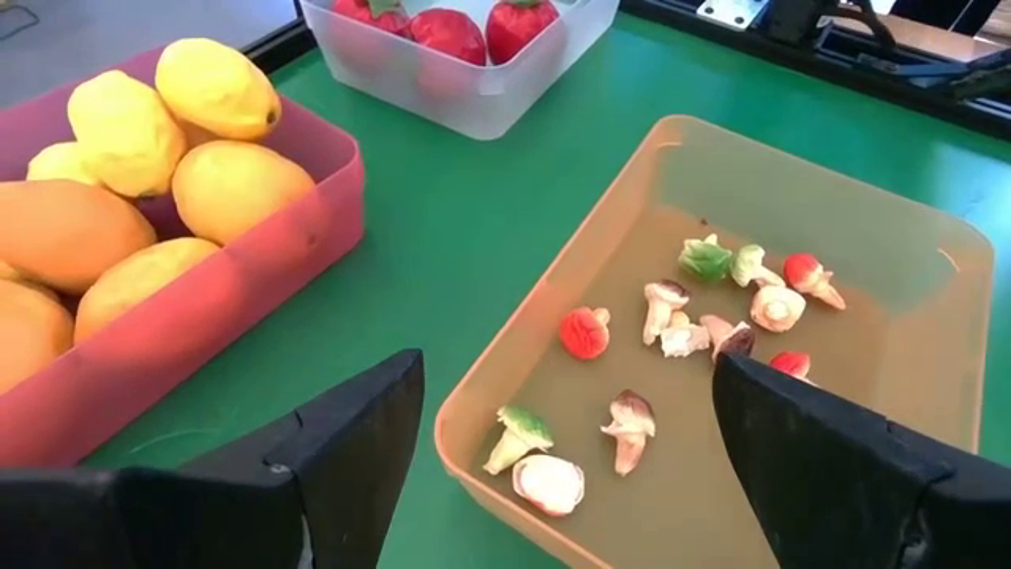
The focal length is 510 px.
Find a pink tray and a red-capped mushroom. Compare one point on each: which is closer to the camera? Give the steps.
Pink tray: pixel (65, 411), depth: about 22.2 cm
Red-capped mushroom: pixel (585, 332), depth: about 27.6 cm
Depths: 22.2 < 27.6
Closer to the camera: pink tray
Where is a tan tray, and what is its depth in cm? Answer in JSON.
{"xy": [703, 182], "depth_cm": 33.1}
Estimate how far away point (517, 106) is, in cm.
39.8
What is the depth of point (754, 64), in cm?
47.7
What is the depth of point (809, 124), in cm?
42.6
